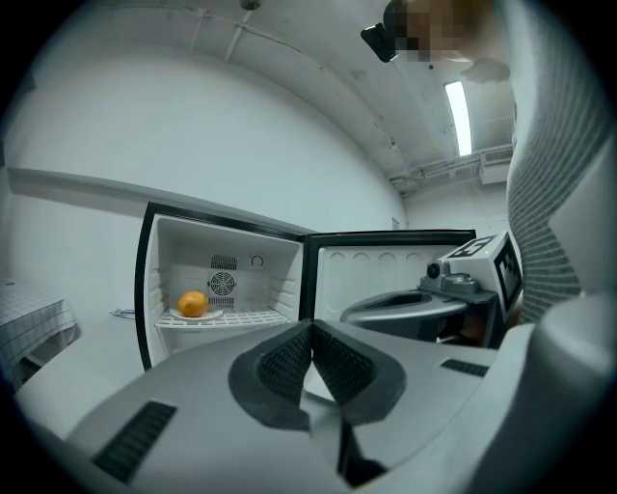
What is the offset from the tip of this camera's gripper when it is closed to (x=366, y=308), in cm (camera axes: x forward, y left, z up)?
(1.1, -4.4, -0.1)

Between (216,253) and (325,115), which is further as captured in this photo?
(325,115)

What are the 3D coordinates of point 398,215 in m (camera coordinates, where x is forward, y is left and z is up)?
(2.563, -1.746, 0.634)

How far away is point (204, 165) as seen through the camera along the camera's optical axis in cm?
76.3

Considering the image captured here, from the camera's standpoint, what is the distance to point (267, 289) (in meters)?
0.56

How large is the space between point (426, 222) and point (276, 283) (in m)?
3.20

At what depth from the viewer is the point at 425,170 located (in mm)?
2042

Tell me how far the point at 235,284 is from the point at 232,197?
0.66 meters

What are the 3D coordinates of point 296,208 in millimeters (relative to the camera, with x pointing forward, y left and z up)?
(1181, 109, 325)

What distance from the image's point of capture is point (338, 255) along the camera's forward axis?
14.34 inches

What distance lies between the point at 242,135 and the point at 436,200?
3.38 metres

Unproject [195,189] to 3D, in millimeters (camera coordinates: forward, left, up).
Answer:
(733, 710, 363)

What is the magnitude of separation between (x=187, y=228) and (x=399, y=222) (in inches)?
121.04

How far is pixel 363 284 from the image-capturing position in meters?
0.32

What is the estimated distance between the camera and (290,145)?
118.6 centimetres

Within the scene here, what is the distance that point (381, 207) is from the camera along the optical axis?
211.2 centimetres

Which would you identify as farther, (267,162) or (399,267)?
(267,162)

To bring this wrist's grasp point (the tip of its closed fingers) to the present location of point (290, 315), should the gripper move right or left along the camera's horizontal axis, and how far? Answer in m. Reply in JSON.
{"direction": "left", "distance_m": 0.066}

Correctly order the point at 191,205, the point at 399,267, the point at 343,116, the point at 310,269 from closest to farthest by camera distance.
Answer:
the point at 399,267
the point at 310,269
the point at 191,205
the point at 343,116

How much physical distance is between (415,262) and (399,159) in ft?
8.39

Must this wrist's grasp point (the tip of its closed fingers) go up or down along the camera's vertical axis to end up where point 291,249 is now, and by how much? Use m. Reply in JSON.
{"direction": "up", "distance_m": 0.049}

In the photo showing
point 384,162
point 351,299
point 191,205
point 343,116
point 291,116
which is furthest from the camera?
point 384,162

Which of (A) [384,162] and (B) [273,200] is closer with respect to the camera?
(B) [273,200]

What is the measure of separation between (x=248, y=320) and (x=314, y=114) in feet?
7.09

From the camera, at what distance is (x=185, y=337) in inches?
9.91

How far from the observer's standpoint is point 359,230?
1680 mm

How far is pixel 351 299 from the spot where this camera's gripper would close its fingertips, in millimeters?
249
